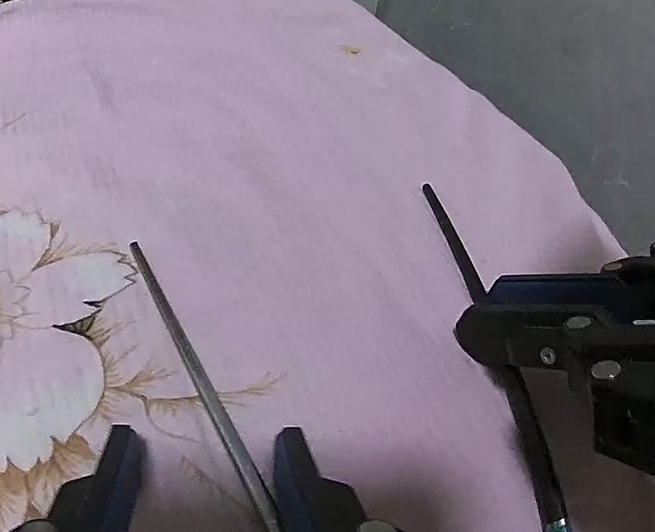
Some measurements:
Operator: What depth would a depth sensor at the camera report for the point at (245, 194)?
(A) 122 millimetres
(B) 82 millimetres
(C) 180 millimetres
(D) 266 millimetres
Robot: (C) 180 millimetres
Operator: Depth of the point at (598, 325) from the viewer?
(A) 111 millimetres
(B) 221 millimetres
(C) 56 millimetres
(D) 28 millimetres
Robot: (A) 111 millimetres
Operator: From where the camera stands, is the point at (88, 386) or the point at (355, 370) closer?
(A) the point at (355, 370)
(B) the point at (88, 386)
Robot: (B) the point at (88, 386)
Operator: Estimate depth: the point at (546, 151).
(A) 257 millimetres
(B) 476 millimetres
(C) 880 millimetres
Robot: (A) 257 millimetres
